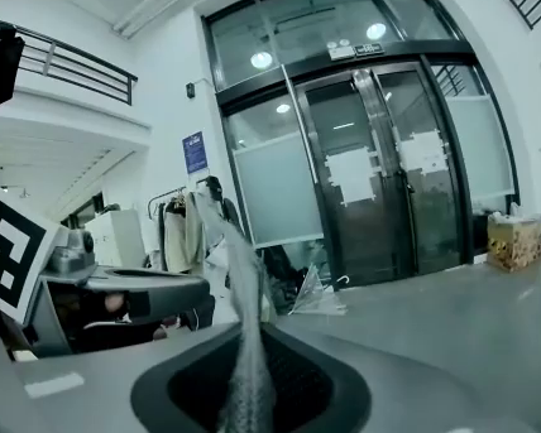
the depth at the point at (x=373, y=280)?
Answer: 2003 mm, roughly.
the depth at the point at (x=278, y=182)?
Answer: 2250 mm, roughly.
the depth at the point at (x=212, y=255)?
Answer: 1718 mm, roughly.
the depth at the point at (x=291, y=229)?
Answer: 2252 mm, roughly.
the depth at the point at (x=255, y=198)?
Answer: 2340 mm, roughly.
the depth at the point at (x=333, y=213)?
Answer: 2081 mm, roughly.
